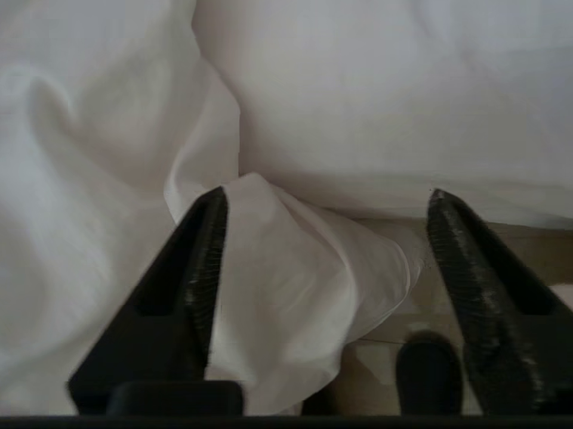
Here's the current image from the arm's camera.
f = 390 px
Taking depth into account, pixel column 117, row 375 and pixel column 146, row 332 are 1cm apart.
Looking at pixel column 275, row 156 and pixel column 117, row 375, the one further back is pixel column 275, row 156.
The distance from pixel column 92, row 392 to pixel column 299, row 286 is 16cm.
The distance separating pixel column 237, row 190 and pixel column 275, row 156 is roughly 4cm.
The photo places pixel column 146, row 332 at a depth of 7cm.
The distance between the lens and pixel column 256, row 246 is 19cm.
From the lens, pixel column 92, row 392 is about 6cm away.
